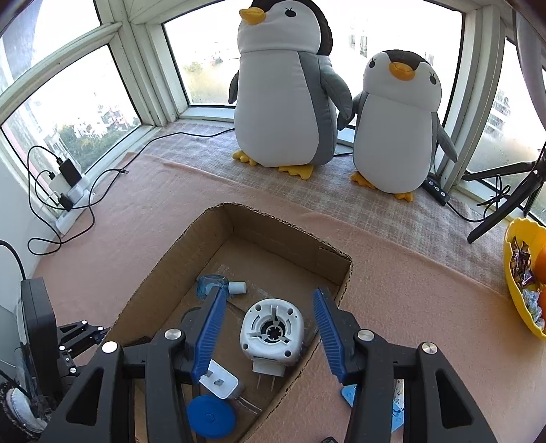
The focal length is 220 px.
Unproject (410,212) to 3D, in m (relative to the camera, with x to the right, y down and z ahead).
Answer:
(0.205, -0.016, 0.289)

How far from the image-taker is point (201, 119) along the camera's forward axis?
21.17 inches

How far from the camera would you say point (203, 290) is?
230 millimetres

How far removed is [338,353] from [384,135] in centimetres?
27.0

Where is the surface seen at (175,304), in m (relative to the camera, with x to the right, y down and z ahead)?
(-0.117, 0.098, 0.238)

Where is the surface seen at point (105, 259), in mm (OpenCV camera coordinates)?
(-287, 61, 300)

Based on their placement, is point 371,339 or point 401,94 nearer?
point 371,339

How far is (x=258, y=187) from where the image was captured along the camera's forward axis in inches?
13.77

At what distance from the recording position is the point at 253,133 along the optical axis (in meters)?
0.33

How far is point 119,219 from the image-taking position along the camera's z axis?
35.1 cm

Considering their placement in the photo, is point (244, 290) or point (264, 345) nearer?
point (264, 345)

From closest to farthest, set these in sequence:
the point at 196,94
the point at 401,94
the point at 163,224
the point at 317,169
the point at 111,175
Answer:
the point at 401,94
the point at 163,224
the point at 317,169
the point at 111,175
the point at 196,94

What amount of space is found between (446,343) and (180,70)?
0.78 metres

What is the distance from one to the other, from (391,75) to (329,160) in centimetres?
17.6

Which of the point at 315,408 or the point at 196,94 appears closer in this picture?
the point at 315,408

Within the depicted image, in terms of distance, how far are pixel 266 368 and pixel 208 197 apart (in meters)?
0.27

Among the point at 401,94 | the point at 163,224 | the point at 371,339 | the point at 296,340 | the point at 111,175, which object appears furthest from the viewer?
the point at 111,175

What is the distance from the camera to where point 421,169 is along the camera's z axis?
0.830ft

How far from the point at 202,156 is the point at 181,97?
0.907ft

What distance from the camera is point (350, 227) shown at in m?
0.28

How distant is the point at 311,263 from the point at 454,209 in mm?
271

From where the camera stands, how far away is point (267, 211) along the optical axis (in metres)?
0.31

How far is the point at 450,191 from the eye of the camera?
0.30 meters
